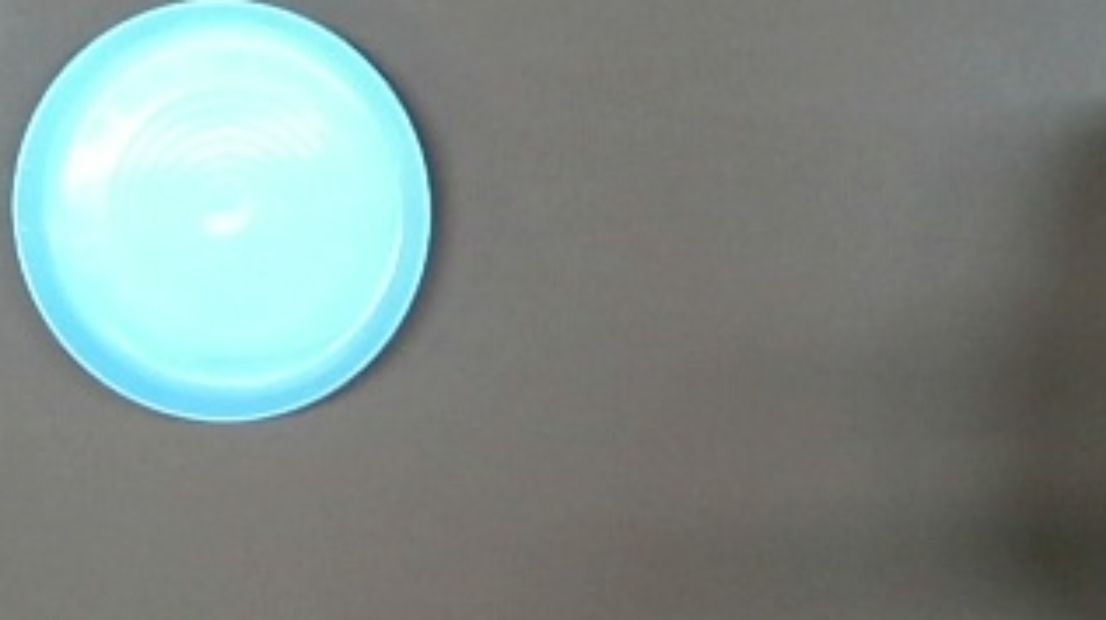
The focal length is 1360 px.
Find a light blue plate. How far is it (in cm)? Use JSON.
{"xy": [222, 176], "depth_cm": 60.8}
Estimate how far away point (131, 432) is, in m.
0.629
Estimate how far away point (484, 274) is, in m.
0.620
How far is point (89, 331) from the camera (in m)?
0.613
